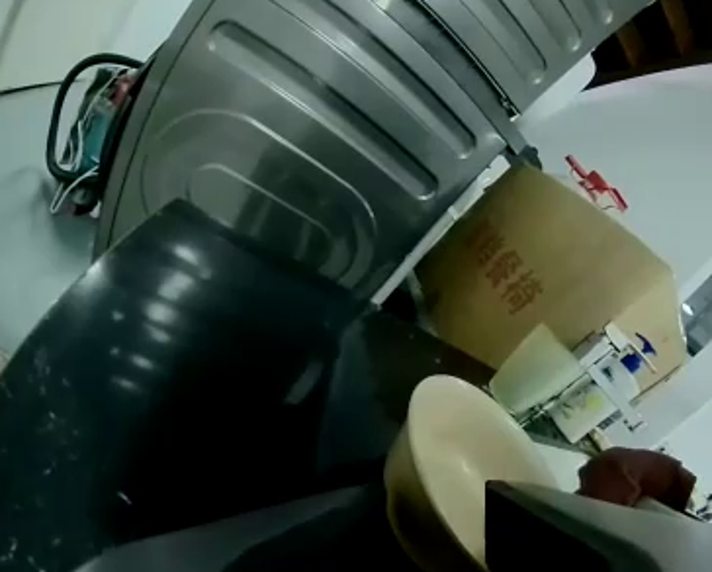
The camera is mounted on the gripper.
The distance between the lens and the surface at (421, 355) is 10.5 inches.
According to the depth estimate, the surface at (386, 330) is 10.4 inches from the camera.
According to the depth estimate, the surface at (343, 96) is 16.4 inches from the camera.
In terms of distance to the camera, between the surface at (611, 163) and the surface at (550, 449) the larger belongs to the surface at (611, 163).
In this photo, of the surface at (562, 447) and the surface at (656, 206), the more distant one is the surface at (656, 206).
